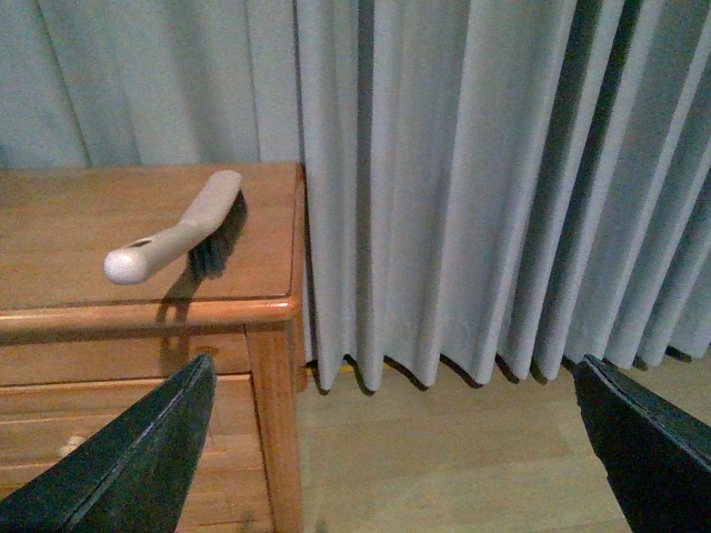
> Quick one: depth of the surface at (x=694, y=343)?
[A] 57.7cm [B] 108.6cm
[B] 108.6cm
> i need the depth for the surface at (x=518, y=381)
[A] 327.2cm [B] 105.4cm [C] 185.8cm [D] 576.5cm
[B] 105.4cm
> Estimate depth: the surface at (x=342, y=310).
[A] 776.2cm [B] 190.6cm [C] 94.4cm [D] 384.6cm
[C] 94.4cm
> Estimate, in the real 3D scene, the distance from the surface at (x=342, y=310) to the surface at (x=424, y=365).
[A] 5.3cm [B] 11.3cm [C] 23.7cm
[C] 23.7cm
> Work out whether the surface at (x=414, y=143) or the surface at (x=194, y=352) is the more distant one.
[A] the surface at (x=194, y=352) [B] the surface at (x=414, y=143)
[B] the surface at (x=414, y=143)
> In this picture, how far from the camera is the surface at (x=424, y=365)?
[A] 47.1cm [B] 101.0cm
[B] 101.0cm
